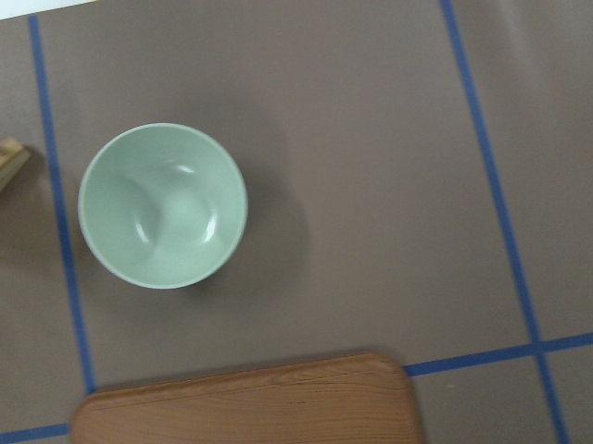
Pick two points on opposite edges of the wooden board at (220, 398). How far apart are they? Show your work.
True size ≈ 28.8 cm
Edge pixels: (87, 398), (412, 398)
Size in the image = 412 - 87 = 325 px
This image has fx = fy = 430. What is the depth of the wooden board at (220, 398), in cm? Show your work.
Distance from the camera = focal length · true size / size in the image = 430 · 28.8 / 325 = 38.1 cm
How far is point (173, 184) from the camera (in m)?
0.401
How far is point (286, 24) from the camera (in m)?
0.422
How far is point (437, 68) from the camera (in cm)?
40.9
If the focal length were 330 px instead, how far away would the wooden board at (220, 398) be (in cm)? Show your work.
Distance from the camera = focal length · true size / size in the image = 330 · 28.8 / 325 = 29.2 cm
